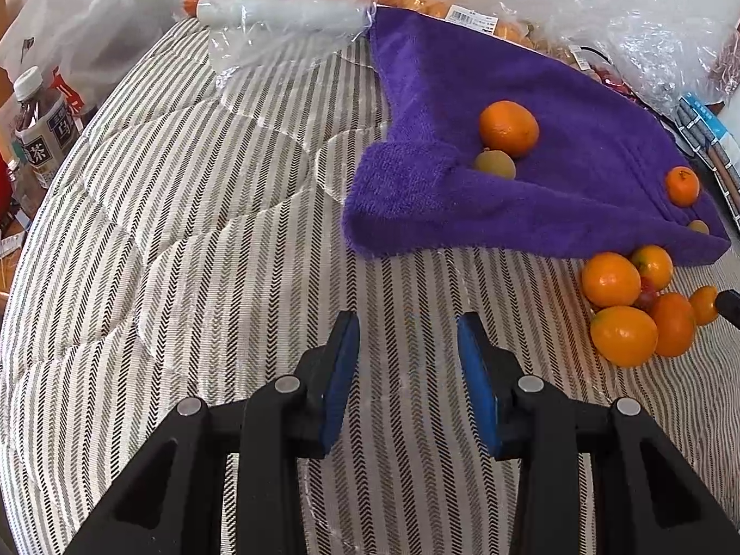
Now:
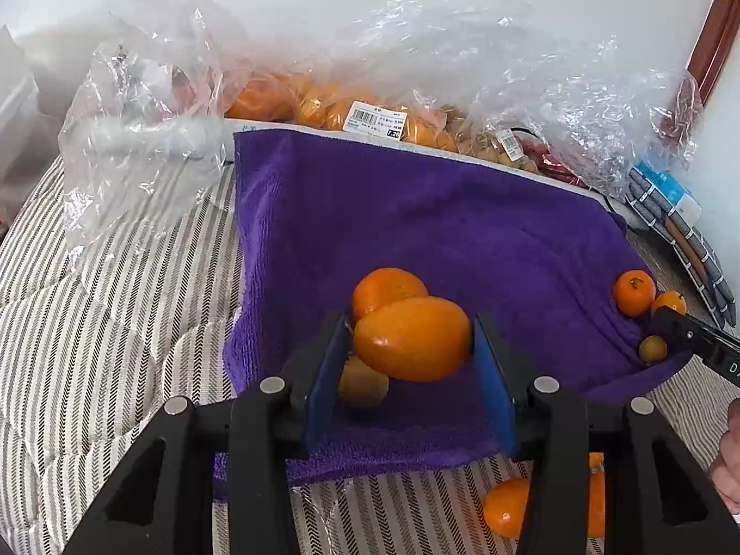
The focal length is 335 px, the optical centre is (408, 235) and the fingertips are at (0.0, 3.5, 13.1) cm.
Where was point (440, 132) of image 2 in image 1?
[524, 37]
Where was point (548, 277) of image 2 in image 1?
[614, 154]
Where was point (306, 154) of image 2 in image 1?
[430, 28]
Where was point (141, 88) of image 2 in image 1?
out of view
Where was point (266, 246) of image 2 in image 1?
[418, 70]
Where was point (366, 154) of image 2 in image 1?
[475, 37]
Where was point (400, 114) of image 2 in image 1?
[492, 18]
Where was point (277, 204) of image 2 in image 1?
[422, 50]
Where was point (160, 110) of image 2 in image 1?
out of view
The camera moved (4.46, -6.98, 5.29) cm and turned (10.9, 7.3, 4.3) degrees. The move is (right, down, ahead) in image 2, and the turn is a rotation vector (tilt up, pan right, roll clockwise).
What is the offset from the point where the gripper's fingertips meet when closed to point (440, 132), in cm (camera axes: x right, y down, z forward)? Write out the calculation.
In image 1: (524, 37)
Lens distortion: too large to triangulate
Estimated depth ≈ 33.1 cm
Right of the camera ≈ 3.3 cm
Down from the camera ≈ -10.6 cm
Offset = (right, down, depth) - fingertips = (3.3, -10.6, 33.1) - (0.0, 3.5, 13.1) = (3.3, -14.1, 20.0) cm
Would the fingertips close on that exact spot? no
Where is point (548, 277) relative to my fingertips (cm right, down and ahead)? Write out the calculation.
In image 1: (614, 154)
Lens distortion: too large to triangulate
Estimated depth ≈ 25.3 cm
Right of the camera ≈ 11.3 cm
Down from the camera ≈ 3.4 cm
Offset = (right, down, depth) - fingertips = (11.3, 3.4, 25.3) - (0.0, 3.5, 13.1) = (11.3, -0.1, 12.2) cm
Would the fingertips close on that exact spot? no
